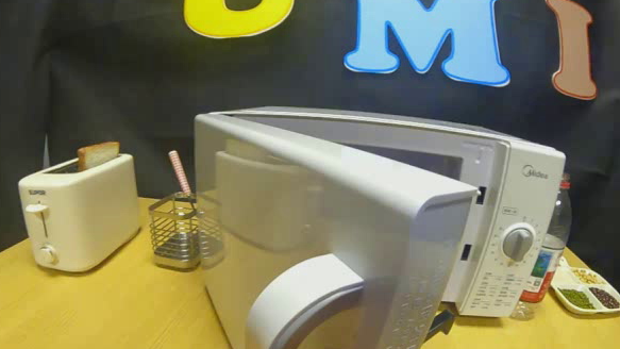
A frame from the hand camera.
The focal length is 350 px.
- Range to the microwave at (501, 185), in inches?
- Approximately 12 in.
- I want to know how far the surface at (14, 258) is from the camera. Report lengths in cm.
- 43 cm from the camera.
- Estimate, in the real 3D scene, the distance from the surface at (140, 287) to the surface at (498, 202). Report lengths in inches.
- 17 in
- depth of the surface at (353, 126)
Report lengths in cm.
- Somewhere near 33 cm.
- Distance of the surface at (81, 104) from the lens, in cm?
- The depth is 80 cm.
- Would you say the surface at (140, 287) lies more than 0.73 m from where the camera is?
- no
